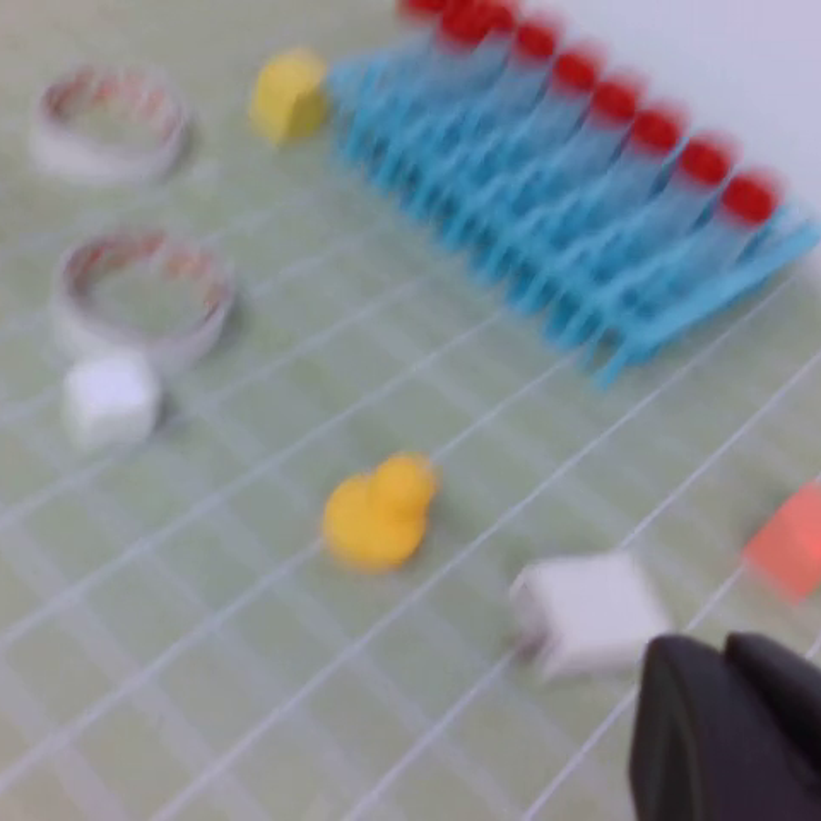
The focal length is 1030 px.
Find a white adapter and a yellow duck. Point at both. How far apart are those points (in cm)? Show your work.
White adapter: pixel (589, 613), depth ≈ 45.1 cm
Yellow duck: pixel (378, 515), depth ≈ 46.6 cm
Difference in the image plane ≈ 9.9 cm
Depth difference = 46.6 − 45.1 = 1.5 cm
Straight-line distance = √(difference in the image plane² + depth difference²) = √(9.9² + 1.5²) = 10.0 cm
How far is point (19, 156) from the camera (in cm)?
61.8
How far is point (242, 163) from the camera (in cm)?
65.9
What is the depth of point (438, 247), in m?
0.65
